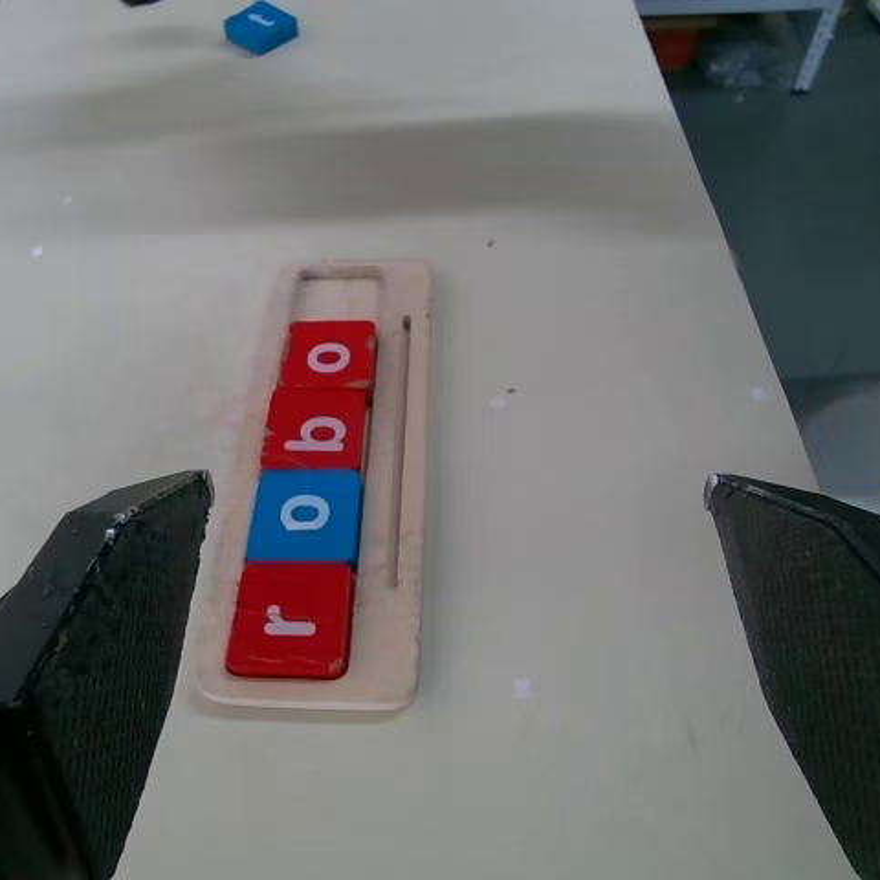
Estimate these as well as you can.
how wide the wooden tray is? Close to 2.3 in.
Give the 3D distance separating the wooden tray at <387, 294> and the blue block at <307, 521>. Looks like 3.9 in.
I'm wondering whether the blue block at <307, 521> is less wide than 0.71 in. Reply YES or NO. NO.
